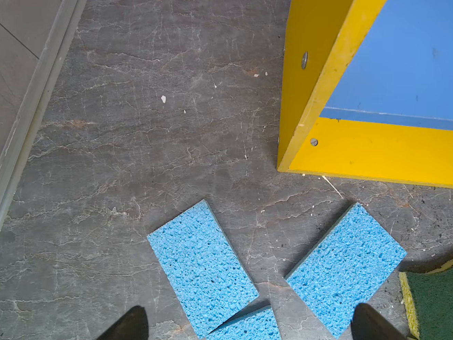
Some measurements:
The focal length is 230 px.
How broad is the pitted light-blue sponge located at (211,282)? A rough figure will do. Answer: roughly 7 centimetres
